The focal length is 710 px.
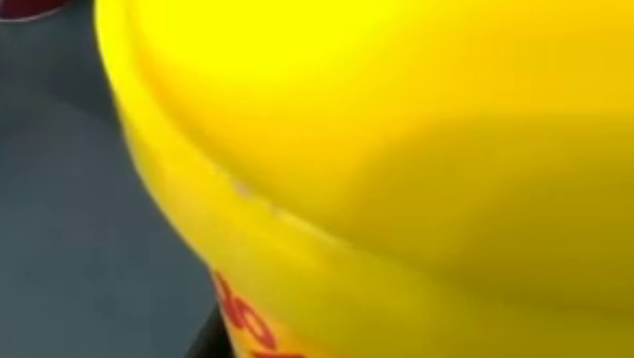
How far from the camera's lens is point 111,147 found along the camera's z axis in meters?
0.346

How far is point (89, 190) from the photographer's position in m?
0.328

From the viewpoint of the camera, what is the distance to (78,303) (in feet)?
0.937

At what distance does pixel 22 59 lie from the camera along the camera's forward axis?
39.2 cm

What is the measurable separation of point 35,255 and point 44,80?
113 mm

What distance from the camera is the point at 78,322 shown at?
279 millimetres

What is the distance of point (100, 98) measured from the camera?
0.371 m

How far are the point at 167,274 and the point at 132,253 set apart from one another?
0.062ft

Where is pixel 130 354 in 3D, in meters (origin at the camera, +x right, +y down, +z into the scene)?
(-0.068, 0.067, 0.268)

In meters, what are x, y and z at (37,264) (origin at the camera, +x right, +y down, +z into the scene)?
(-0.111, 0.036, 0.300)

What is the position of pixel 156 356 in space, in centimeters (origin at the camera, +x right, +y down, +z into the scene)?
(-5.8, 6.7, 26.7)

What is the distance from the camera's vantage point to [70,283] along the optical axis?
292 millimetres

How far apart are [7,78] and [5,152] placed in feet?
0.175

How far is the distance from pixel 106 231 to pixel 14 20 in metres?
0.161

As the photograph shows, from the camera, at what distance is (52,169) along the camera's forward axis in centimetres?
33.7

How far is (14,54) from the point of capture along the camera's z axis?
0.395 metres
